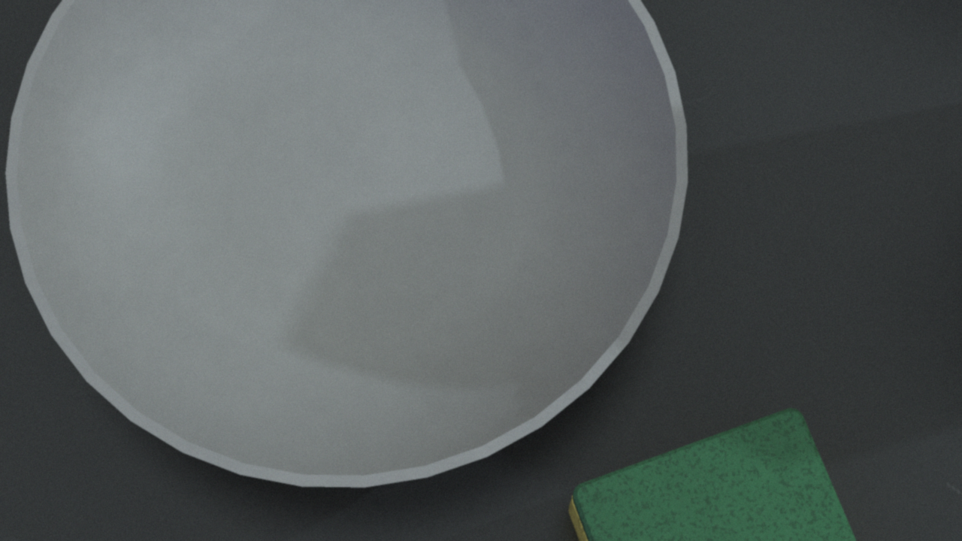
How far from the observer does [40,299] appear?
43.5 centimetres

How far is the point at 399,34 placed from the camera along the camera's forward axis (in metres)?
0.494

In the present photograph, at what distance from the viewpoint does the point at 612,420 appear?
1.526 ft

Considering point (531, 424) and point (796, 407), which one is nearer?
point (531, 424)

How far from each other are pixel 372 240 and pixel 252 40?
7.1 centimetres

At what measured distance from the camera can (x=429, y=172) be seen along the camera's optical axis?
1.583 feet

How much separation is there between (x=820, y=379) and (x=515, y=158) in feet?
0.350

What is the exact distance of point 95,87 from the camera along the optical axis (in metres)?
0.471

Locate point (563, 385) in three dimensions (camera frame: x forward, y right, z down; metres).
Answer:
(0.433, 0.021, 0.030)

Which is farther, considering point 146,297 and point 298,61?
point 298,61

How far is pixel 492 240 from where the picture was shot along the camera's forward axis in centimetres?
47.6

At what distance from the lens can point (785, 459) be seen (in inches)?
17.06

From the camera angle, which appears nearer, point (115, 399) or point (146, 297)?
point (115, 399)

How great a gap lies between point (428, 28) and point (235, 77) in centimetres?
5.8

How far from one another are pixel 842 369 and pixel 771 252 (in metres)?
0.039

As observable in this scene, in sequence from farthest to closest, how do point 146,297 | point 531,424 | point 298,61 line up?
1. point 298,61
2. point 146,297
3. point 531,424

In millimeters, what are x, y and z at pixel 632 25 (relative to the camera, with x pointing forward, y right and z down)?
(461, 42, -68)

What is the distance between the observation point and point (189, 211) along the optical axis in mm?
479

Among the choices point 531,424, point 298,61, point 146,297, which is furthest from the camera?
point 298,61

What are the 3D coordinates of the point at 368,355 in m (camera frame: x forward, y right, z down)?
(0.467, -0.031, 0.024)

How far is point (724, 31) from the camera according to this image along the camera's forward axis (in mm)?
500

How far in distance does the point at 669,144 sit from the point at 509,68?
0.062 m

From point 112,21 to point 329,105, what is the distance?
2.60 inches
